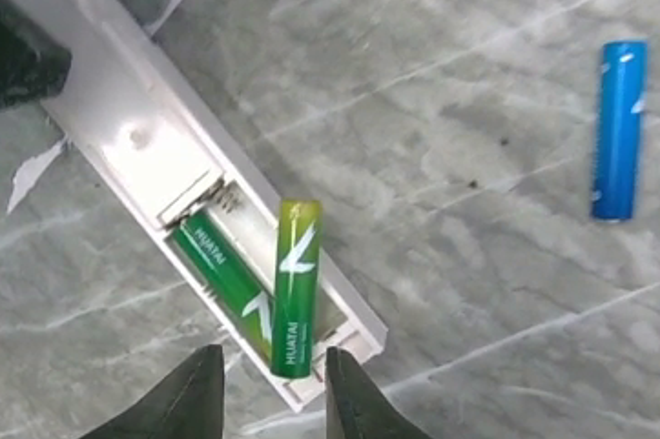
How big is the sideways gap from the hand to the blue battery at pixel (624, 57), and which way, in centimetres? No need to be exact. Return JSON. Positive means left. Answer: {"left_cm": -8}
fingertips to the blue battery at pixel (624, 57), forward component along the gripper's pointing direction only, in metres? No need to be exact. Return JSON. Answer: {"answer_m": 0.07}
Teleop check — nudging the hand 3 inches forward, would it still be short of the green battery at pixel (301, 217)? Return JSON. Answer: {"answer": false}
